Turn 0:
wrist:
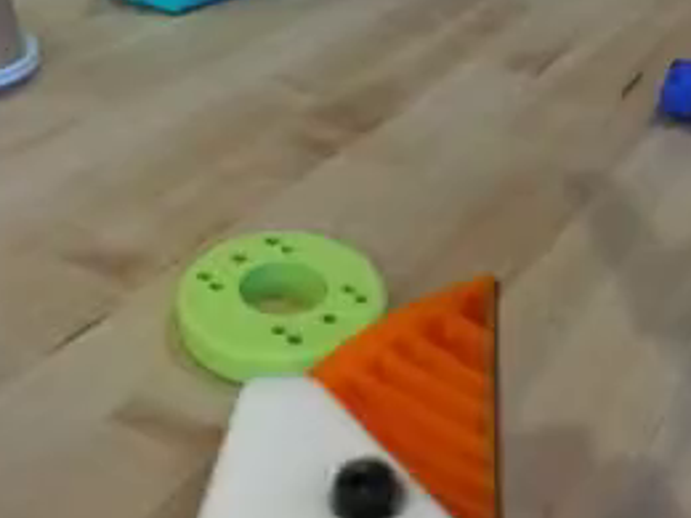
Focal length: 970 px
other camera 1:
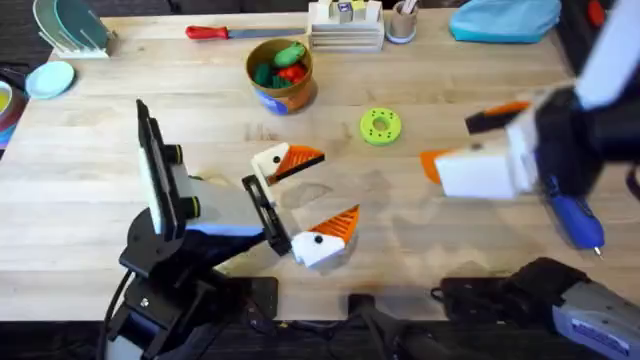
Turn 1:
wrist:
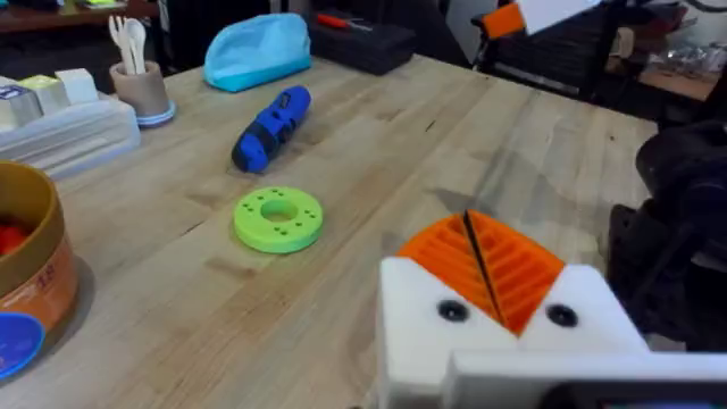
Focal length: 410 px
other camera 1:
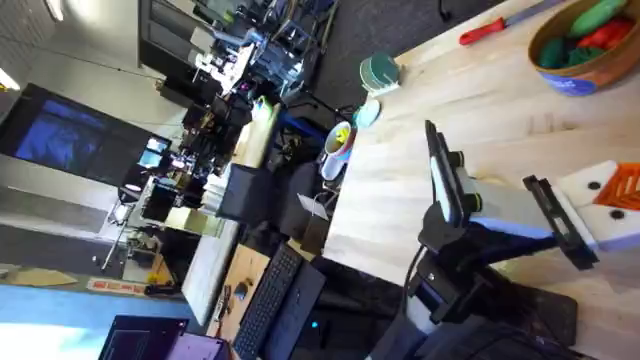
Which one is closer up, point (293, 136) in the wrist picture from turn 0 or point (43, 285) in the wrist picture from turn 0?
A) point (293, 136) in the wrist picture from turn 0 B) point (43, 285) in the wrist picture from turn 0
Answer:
B)
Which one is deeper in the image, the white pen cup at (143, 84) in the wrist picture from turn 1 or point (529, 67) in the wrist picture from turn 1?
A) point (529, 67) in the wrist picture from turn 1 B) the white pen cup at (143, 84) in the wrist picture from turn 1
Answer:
A)
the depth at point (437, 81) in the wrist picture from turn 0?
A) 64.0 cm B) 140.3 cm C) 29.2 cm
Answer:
A)
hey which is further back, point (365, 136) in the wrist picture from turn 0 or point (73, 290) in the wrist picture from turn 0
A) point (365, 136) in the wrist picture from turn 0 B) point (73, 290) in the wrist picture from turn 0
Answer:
A)
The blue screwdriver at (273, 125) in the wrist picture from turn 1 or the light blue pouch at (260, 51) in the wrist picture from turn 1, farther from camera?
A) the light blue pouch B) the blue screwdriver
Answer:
A)
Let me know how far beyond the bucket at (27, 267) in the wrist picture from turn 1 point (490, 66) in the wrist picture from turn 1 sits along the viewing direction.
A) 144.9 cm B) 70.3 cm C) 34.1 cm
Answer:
A)
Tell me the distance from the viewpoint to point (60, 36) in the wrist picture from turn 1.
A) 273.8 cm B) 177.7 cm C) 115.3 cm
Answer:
A)
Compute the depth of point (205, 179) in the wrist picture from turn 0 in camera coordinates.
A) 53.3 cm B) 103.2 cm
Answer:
A)
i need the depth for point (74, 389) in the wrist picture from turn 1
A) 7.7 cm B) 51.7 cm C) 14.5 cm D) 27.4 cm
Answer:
D)
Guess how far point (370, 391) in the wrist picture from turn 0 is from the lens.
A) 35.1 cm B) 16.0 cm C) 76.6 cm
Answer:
B)
